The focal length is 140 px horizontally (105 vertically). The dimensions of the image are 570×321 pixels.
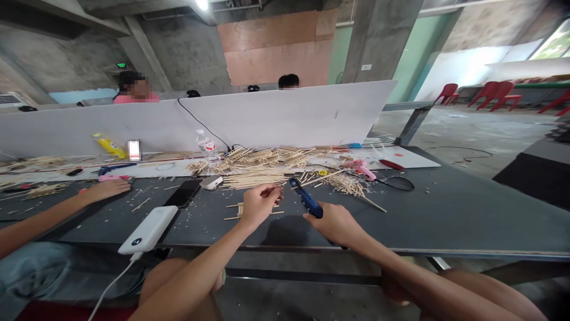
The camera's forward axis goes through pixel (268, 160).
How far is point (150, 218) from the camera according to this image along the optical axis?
410 millimetres

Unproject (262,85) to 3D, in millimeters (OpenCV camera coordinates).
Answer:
(-124, -1975, 2815)

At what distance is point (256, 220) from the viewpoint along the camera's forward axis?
0.290m

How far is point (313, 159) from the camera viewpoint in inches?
27.32

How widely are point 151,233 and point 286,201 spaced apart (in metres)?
0.379

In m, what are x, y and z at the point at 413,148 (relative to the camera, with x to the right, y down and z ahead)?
(0.778, -0.086, 0.763)

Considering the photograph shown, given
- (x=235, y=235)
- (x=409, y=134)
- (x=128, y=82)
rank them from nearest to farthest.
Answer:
(x=235, y=235) → (x=409, y=134) → (x=128, y=82)

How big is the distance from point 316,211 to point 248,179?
342mm

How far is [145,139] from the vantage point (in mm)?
932

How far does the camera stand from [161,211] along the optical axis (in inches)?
16.80

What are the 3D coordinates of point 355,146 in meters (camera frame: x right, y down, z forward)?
(0.505, -0.107, 0.827)

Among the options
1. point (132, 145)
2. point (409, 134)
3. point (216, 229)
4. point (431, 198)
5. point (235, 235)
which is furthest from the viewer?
point (132, 145)

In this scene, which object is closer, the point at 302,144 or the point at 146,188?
the point at 146,188

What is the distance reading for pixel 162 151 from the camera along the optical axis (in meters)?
1.024

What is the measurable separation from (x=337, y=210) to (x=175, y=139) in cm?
99.6

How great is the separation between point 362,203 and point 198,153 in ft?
3.109

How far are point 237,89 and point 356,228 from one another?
4427 mm

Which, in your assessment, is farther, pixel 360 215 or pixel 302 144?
pixel 302 144

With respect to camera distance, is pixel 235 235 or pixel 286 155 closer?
pixel 235 235

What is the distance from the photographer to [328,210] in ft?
0.917

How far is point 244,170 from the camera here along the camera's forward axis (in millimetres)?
645

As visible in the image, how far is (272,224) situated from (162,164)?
2.579 ft

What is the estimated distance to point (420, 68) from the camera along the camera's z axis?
6.073 metres
